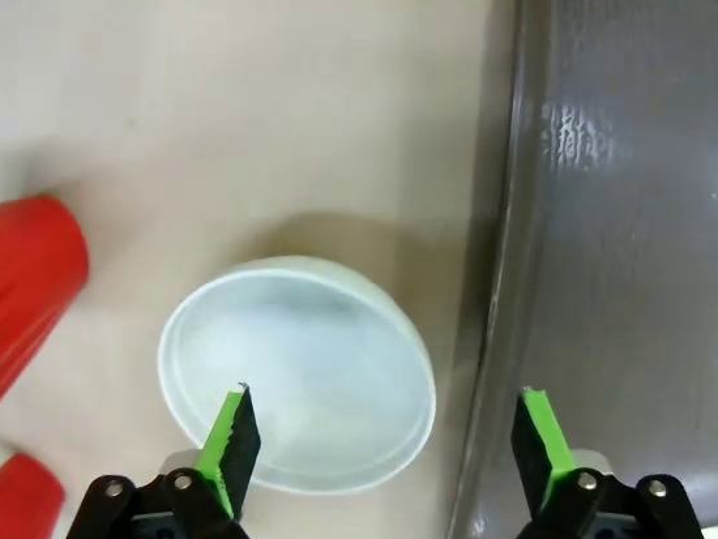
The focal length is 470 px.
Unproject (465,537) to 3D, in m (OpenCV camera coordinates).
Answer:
(0.070, 0.180, 0.278)

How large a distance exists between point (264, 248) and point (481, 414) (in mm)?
136

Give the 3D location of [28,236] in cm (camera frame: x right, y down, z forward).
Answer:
(-15.0, -1.5, 17.8)

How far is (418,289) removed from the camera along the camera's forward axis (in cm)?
20.9

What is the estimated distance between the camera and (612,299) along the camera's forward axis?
7.72 inches

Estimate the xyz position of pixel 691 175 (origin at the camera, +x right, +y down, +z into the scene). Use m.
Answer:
(0.144, -0.041, 0.168)

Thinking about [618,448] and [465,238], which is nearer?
[465,238]

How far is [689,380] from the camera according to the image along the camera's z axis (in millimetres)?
210

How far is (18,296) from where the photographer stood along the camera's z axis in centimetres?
16.2

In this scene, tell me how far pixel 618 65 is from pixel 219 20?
162 millimetres

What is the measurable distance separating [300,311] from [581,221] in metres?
0.132

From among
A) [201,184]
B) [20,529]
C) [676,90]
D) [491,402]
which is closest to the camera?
[676,90]

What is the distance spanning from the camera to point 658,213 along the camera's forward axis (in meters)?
0.177

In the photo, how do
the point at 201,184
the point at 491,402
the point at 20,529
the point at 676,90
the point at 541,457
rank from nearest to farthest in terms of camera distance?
the point at 541,457 < the point at 676,90 < the point at 201,184 < the point at 491,402 < the point at 20,529

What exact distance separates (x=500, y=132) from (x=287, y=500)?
25.3 centimetres

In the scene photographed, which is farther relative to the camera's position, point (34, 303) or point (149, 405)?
point (149, 405)

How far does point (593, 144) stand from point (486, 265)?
0.228 feet

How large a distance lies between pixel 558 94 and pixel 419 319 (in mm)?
115

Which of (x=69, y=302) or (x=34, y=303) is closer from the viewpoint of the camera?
(x=34, y=303)

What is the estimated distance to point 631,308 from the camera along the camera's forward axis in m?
0.197

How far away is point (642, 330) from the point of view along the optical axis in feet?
0.659

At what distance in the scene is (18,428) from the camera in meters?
0.303

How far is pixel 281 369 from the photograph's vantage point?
237mm
